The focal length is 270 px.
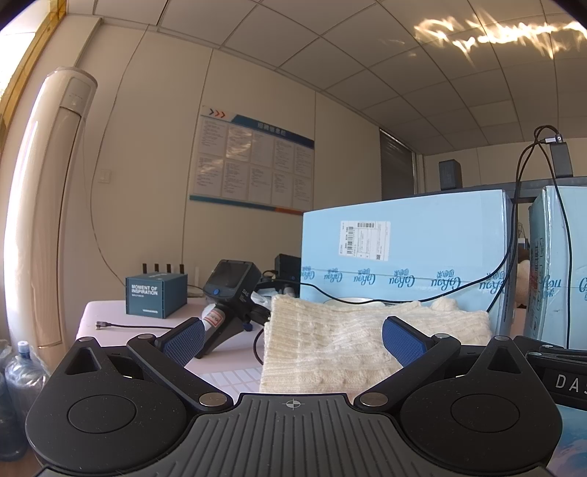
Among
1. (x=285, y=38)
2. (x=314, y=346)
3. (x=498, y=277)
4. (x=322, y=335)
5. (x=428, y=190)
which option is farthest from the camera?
(x=428, y=190)

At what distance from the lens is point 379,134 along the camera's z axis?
3.350 metres

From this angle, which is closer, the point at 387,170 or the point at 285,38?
the point at 285,38

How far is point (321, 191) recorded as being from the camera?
104.75 inches

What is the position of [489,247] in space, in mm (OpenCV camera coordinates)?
(289, -8, 332)

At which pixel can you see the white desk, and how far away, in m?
(109, 312), 0.560 m

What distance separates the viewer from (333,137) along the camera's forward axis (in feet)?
9.077

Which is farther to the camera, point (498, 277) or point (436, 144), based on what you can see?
point (436, 144)

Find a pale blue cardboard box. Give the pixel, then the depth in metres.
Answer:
[421, 250], 0.432 metres

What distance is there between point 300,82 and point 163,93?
1450mm

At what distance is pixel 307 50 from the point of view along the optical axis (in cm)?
194.1

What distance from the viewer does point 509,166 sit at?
2.922 meters

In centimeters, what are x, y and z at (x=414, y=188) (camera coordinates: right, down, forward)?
(190.1, -102.5, 398.3)

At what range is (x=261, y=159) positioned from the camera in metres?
2.232

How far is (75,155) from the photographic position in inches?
39.88

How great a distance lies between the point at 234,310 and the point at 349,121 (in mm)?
3107

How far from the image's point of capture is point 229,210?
206.3cm

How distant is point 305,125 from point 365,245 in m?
2.349

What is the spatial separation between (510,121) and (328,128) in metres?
2.438
